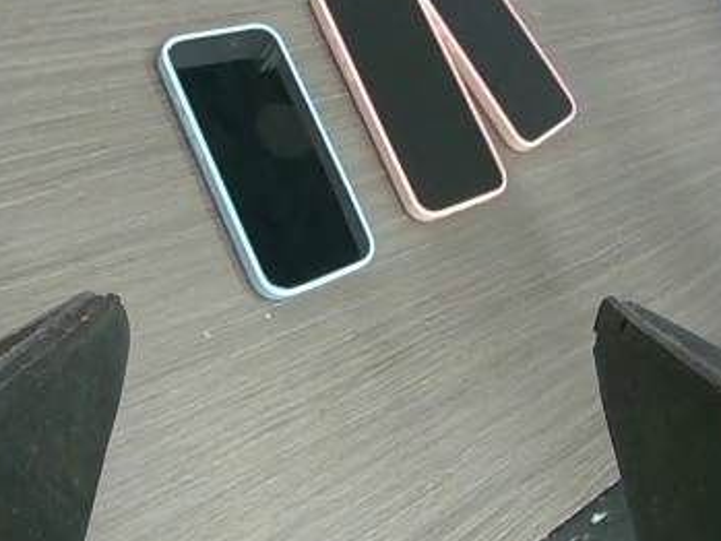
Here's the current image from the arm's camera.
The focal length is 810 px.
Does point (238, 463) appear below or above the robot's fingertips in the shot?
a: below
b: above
a
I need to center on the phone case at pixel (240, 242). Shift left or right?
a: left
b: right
a
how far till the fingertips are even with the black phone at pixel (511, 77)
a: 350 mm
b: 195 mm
a
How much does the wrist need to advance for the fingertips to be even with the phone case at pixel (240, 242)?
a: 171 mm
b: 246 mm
a
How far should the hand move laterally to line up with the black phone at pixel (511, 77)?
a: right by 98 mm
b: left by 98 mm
a
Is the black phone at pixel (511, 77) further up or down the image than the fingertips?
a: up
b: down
a
